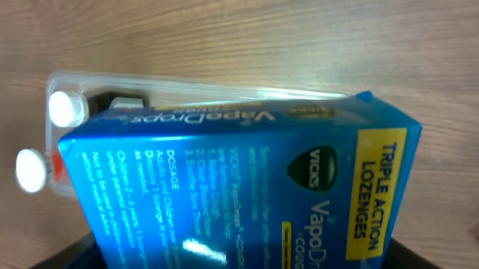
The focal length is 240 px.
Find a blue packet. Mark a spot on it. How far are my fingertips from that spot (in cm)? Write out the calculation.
Where the fingertips would meet: pixel (236, 222), depth ≈ 9.5 cm
Blue packet: pixel (255, 184), depth ≈ 5.4 cm
Forward = object depth - fingertip depth = 5.4 - 9.5 = -4.1 cm
Right of the fingertips ≈ 0.4 cm
Down from the fingertips ≈ -2.3 cm
Distance = sqrt(forward^2 + right^2 + down^2) = sqrt((-4.1)^2 + 0.4^2 + (-2.3)^2) = 4.7 cm
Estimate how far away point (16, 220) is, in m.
0.431
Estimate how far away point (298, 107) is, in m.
0.061
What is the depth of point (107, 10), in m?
0.347
